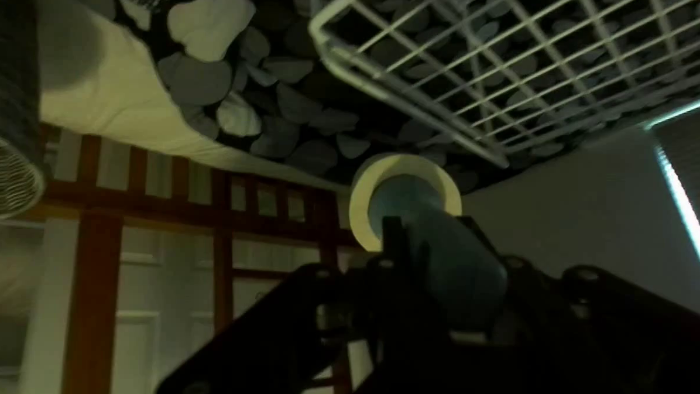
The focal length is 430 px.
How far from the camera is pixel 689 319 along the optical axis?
0.337 ft

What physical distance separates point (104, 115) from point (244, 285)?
541mm

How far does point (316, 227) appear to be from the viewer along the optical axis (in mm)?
1315

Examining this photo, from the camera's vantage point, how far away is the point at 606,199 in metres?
1.16

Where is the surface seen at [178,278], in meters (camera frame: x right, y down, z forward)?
(-0.705, 0.336, 1.764)

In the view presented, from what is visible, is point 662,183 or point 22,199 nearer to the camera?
point 22,199

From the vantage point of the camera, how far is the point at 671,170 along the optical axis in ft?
3.56

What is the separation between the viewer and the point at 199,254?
1.85 metres

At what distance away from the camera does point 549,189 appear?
1.27 meters

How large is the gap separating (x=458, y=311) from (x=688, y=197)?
1230mm

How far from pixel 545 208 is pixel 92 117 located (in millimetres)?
1171

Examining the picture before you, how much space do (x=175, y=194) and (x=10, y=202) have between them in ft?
1.52

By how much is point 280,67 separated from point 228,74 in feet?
0.41

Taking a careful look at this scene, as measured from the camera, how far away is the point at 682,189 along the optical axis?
1062 millimetres

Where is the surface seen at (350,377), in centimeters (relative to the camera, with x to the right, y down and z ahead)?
(0.1, 52.5, 124.8)

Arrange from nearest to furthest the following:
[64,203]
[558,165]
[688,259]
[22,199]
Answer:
[22,199] → [64,203] → [688,259] → [558,165]

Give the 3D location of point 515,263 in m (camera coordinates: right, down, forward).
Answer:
(0.050, 0.020, 0.129)

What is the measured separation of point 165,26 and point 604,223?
44.69 inches

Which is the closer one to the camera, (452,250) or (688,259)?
(452,250)

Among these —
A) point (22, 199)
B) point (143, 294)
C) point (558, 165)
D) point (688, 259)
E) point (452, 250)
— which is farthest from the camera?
point (143, 294)

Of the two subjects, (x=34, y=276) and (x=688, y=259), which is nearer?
(x=688, y=259)

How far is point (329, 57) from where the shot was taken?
9.27 inches

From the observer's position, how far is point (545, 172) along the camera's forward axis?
1283mm
